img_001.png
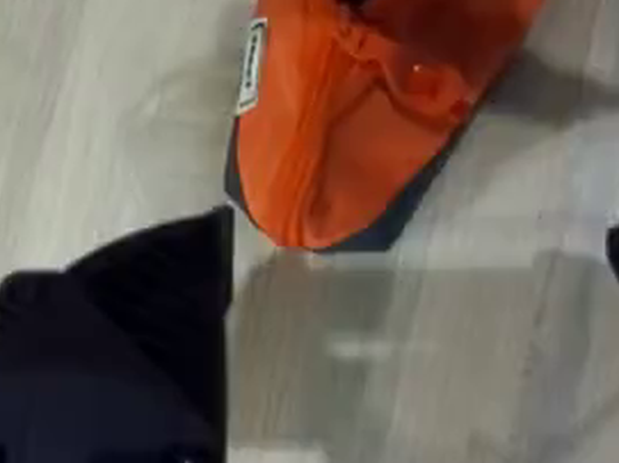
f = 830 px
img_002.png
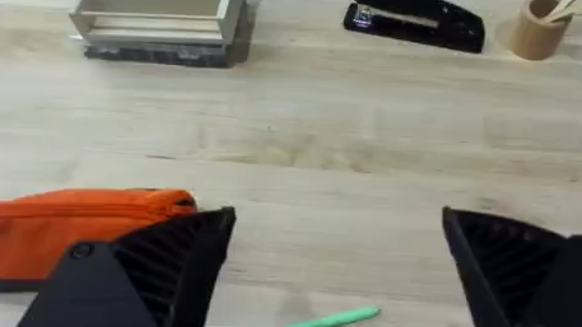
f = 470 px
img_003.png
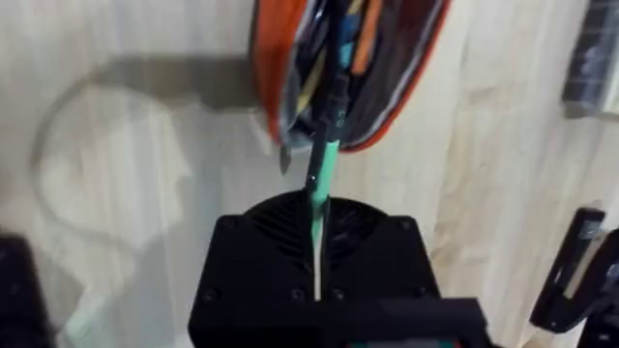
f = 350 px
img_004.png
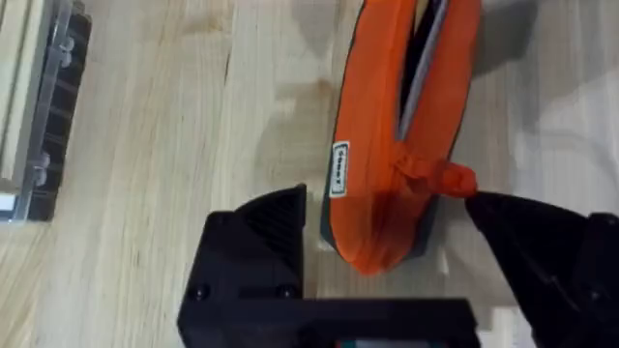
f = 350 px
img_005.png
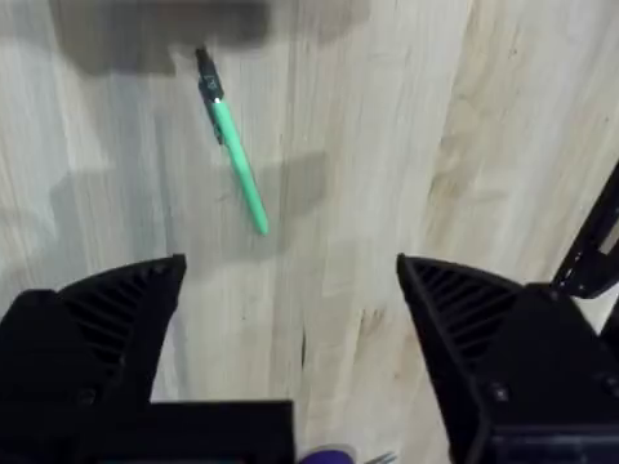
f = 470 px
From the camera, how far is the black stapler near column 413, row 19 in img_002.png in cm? That's 59 centimeters.
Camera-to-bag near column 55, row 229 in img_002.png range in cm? Around 42 centimeters.
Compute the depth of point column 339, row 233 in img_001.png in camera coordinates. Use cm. Roughly 32 centimeters from the viewpoint.
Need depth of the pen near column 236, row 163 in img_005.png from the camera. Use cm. Looks like 33 centimeters.
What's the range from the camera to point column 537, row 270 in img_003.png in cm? Roughly 49 centimeters.
